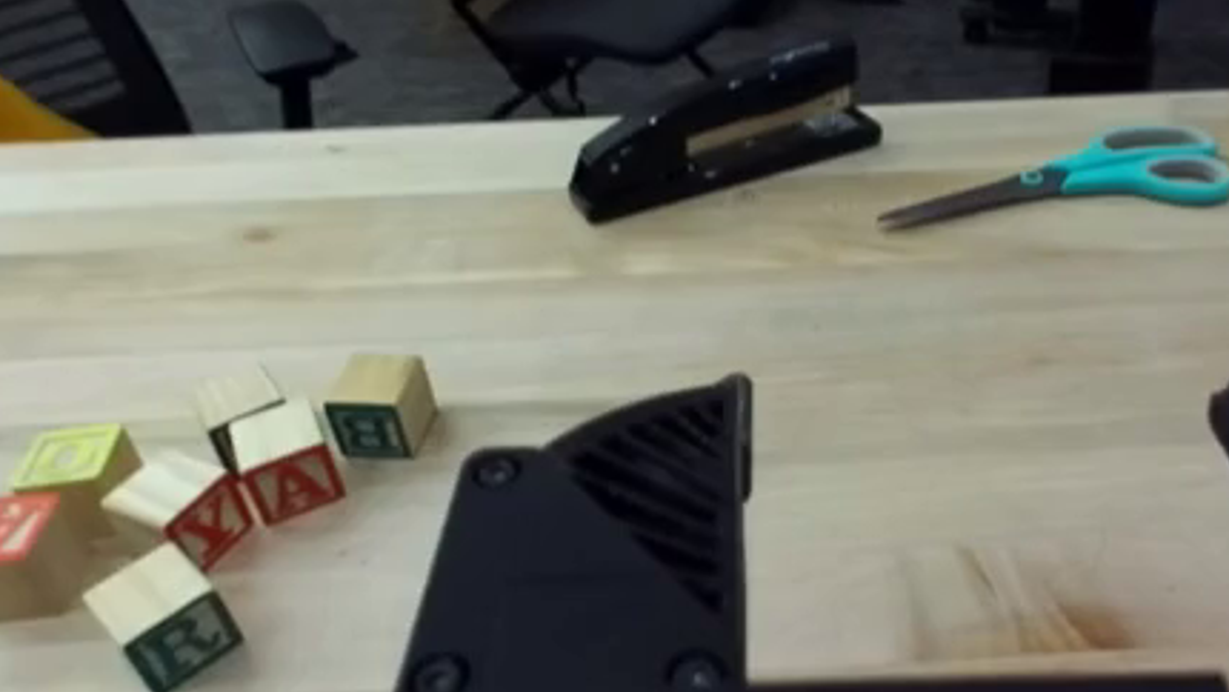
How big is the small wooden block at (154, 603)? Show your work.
Physical size ~ 4.0 cm
Endpoints: (128, 565), (202, 671)
Apparent size = sqrt((202 - 128)**2 + (671 - 565)**2) = 129 px
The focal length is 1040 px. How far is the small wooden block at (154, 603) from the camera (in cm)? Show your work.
Distance = focal length * physical size / apparent size = 1040 * 4.0 / 129 = 32.2 cm
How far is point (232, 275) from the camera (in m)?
0.489
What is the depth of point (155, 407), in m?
0.422
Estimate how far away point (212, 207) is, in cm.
53.6
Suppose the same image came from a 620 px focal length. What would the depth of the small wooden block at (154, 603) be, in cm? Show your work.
Distance = focal length * physical size / apparent size = 620 * 4.0 / 129 = 19.2 cm
